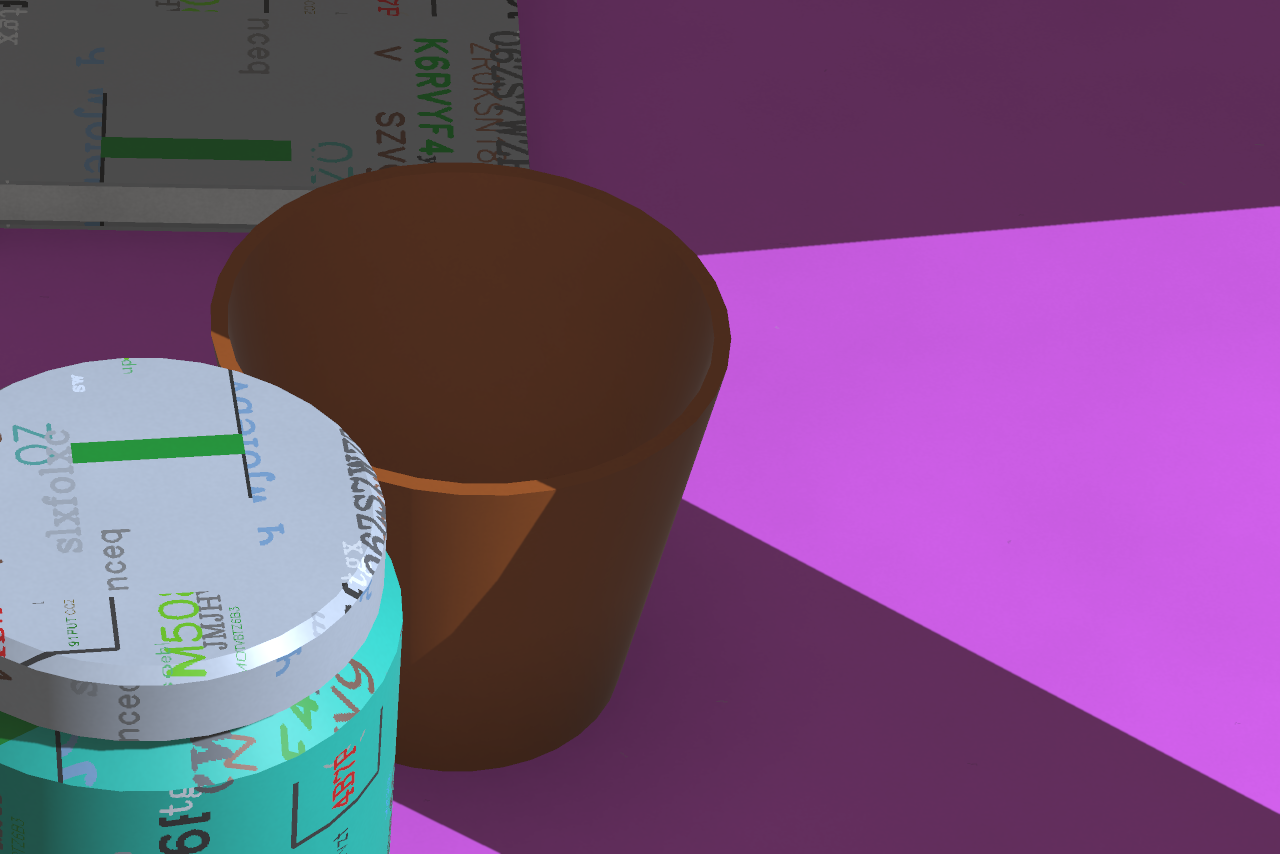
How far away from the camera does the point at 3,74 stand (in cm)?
96.7

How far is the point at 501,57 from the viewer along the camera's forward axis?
0.985 metres

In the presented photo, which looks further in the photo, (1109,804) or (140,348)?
(140,348)

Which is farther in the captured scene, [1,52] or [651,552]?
[1,52]

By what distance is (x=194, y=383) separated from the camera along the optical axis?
69.8 centimetres

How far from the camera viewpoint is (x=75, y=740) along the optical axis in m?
0.661

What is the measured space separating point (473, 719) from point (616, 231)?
9.3 centimetres

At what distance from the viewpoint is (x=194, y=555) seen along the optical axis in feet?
2.197

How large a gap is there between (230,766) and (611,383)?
205 mm

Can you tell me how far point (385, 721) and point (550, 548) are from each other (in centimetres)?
10.8

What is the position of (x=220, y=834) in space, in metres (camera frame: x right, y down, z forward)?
(-0.061, 0.059, 0.670)

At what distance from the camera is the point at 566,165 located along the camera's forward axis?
978 mm

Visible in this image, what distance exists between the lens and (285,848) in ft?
2.230

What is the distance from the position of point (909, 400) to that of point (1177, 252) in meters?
0.079

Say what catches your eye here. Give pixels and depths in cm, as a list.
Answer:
- cup (493, 386): 86.6 cm

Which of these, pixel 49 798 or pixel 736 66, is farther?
pixel 736 66

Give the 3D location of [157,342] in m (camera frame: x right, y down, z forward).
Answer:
(-0.097, -0.017, 0.924)

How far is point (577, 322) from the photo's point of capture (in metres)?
0.854
